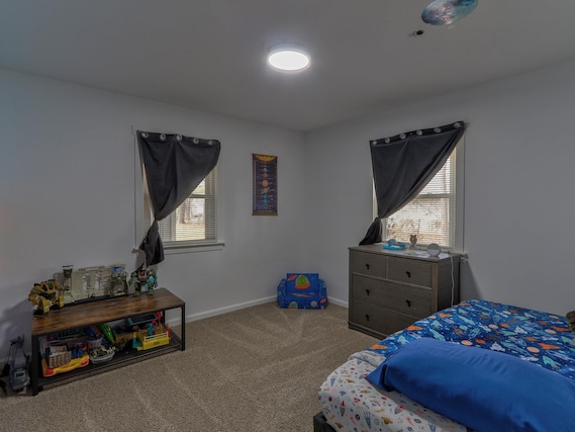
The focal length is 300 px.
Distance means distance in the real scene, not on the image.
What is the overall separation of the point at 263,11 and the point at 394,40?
0.92 metres

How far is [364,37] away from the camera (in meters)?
2.03

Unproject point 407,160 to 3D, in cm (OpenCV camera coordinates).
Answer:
(132, -61, 330)

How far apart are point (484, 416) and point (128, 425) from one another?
1.95 meters

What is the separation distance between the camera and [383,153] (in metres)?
3.52

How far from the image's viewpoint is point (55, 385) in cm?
231

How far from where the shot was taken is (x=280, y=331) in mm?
3238

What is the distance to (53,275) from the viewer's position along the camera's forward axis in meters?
2.79

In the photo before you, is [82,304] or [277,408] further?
[82,304]

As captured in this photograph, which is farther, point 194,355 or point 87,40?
point 194,355

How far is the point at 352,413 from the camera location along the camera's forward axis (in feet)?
4.19

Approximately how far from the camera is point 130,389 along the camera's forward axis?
228 cm

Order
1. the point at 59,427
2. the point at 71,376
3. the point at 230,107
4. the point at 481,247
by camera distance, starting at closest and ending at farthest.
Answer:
the point at 59,427 → the point at 71,376 → the point at 481,247 → the point at 230,107

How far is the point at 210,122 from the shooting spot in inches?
145

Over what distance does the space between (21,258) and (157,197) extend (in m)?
1.21

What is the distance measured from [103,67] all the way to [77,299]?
6.66ft

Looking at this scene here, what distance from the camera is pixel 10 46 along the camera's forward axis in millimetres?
2205

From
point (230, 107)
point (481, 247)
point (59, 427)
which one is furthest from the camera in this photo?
point (230, 107)

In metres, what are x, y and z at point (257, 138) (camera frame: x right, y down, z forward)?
(-0.40, -1.05, 4.11)

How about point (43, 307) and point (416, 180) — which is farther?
point (416, 180)

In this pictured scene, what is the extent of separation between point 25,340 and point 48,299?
48 centimetres

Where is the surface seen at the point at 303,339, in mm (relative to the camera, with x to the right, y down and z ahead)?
(166, 1231, 3032)

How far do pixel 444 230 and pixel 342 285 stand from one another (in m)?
1.53
